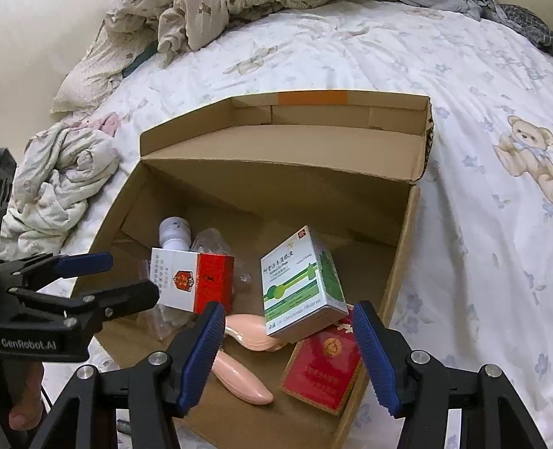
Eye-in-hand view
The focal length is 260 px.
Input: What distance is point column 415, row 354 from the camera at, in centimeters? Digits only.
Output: 7.0
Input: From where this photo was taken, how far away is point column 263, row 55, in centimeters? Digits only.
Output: 52.2
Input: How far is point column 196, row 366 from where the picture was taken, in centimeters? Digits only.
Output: 7.7
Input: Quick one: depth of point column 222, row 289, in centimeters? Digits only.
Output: 22.6
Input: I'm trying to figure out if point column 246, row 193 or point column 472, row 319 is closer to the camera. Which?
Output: point column 472, row 319
